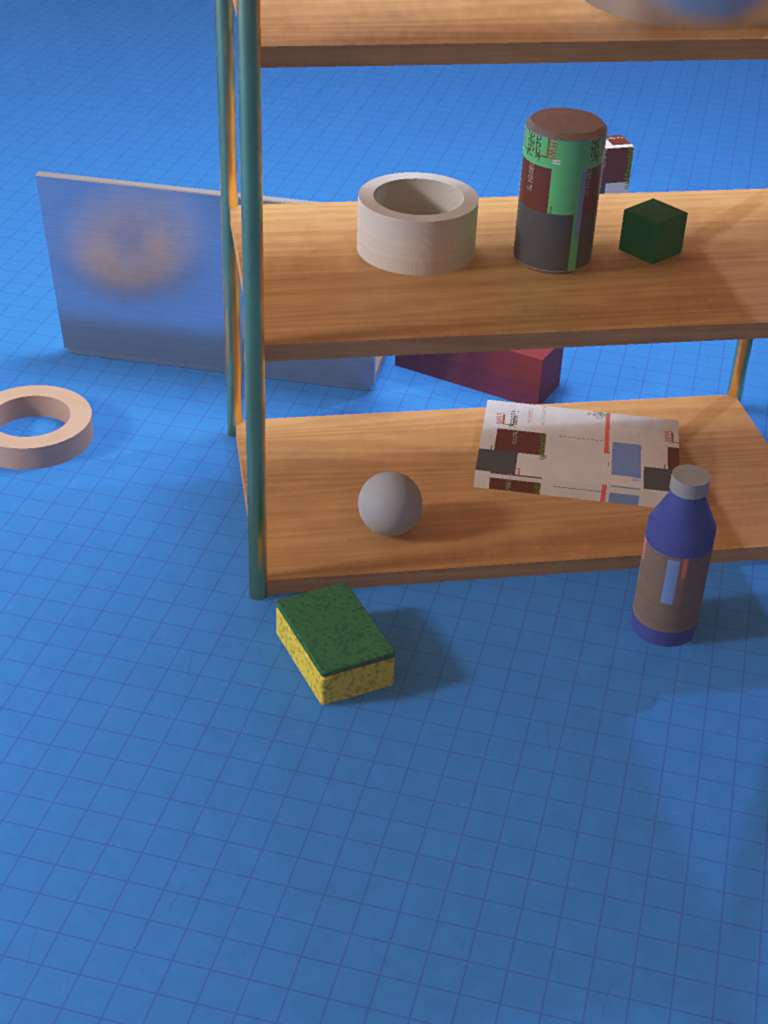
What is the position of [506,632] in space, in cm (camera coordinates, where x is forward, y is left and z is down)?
(122.9, -10.2, 10.0)

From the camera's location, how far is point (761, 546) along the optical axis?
4.319 feet

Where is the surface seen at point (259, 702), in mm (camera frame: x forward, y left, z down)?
(1150, 97, 148)

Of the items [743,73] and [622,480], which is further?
[743,73]

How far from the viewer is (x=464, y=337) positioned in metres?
1.143

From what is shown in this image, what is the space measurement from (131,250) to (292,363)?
0.198m

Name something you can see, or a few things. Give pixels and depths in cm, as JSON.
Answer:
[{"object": "can", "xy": [559, 189], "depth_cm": 118.8}, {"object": "bottle", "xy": [675, 561], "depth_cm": 117.1}]

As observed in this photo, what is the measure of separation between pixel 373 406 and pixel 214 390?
0.166 metres

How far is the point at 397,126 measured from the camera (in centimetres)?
215.5

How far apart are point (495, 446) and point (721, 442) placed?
0.233 metres

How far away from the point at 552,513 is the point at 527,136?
344 mm

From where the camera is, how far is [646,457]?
1394 mm

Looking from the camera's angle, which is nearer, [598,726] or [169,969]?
[169,969]

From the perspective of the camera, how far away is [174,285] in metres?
1.492

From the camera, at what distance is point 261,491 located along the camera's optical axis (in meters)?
1.188

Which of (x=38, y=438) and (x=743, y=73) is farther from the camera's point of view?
(x=743, y=73)

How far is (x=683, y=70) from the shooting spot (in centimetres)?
240.2

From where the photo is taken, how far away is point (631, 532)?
132.7 cm
